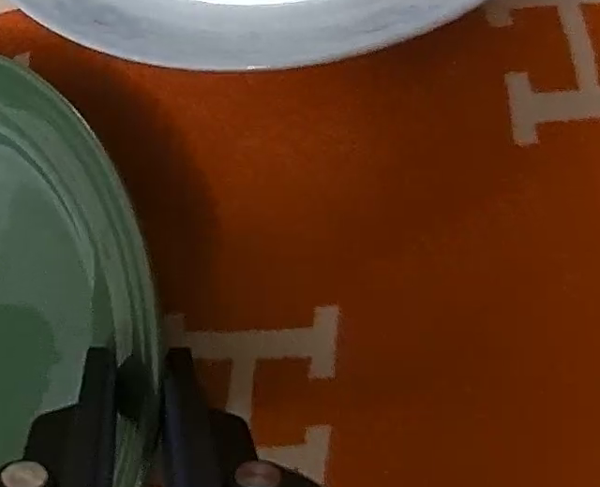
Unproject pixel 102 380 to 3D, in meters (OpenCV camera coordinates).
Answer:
(-0.037, 0.027, 0.103)

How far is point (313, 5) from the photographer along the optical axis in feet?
0.420

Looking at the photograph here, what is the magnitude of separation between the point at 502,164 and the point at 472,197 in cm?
1.1

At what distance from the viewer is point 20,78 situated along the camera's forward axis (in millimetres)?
123

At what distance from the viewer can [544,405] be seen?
0.123 metres

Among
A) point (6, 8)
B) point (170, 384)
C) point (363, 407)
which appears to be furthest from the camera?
point (6, 8)

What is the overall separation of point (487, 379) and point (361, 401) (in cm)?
3.0

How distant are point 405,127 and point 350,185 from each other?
0.75 inches

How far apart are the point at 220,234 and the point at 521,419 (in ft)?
0.280

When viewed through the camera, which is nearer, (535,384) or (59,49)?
(535,384)

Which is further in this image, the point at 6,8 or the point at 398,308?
the point at 6,8

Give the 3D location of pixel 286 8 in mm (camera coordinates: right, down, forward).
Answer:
(-1, -55, 129)

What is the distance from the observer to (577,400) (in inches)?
4.82

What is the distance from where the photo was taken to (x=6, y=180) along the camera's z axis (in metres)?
0.135

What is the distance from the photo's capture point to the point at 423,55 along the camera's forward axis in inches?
5.18

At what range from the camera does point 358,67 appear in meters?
0.134

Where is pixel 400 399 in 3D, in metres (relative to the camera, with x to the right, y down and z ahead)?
(0.024, 0.035, 0.128)

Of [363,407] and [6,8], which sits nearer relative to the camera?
[363,407]

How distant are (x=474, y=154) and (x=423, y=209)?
0.70 inches

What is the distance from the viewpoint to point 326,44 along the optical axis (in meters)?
0.110

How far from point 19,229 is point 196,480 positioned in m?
0.088

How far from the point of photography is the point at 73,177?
0.124 meters

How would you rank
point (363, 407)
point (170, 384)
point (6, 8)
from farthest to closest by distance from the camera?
point (6, 8), point (363, 407), point (170, 384)
